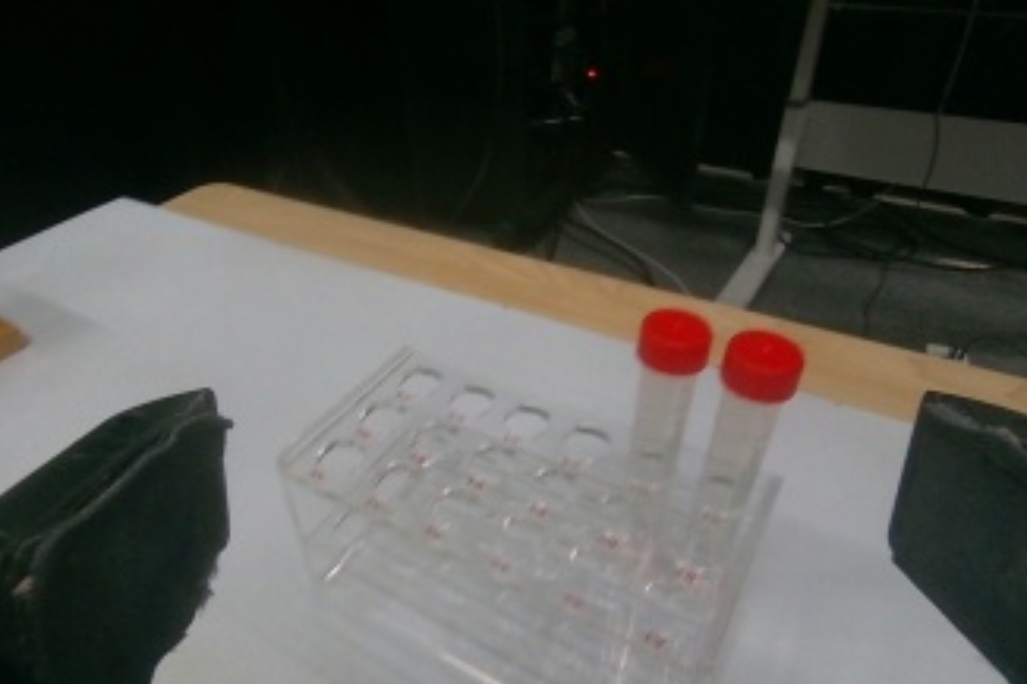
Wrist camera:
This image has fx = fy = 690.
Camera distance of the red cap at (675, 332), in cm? It's about 19.5cm away.
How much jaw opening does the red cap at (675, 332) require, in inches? 0.8in, roughly.
